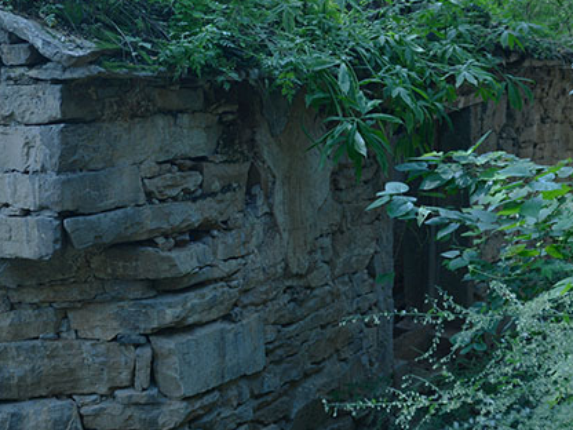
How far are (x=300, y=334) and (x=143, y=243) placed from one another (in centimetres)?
130

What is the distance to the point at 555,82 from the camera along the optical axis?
7.43m

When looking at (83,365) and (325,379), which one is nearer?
(83,365)

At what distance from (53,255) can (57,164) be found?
1.37ft

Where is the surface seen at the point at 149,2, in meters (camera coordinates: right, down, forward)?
(-0.66, -1.03, 4.11)

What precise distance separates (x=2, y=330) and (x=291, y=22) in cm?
204

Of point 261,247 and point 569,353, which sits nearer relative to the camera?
point 569,353

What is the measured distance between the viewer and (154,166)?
3.93m

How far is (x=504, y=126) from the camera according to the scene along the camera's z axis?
7.20 m

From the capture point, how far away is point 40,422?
3965 mm

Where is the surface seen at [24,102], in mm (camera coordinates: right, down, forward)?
(-1107, -471, 3563)

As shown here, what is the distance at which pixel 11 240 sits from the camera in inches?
144

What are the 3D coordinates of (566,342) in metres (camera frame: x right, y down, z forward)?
(0.78, 0.35, 2.73)

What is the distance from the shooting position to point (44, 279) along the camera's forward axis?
3.91m

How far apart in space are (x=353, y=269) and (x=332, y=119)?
4.19 ft

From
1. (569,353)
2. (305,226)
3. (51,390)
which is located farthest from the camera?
(305,226)

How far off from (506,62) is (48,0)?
3.85 meters

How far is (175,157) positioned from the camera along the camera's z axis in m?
4.02

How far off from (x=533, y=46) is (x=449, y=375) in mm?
3875

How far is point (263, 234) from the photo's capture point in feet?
15.0

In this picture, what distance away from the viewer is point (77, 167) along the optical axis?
11.9 feet

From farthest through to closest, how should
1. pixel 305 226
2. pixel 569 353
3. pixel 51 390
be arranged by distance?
pixel 305 226, pixel 51 390, pixel 569 353
